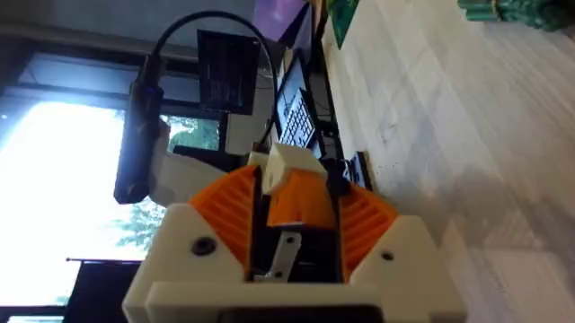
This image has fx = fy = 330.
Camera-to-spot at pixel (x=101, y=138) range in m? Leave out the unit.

3.10

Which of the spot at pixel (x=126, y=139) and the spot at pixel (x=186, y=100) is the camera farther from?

spot at pixel (x=186, y=100)

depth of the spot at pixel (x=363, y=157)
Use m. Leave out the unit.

0.51

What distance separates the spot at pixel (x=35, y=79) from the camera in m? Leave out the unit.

2.99

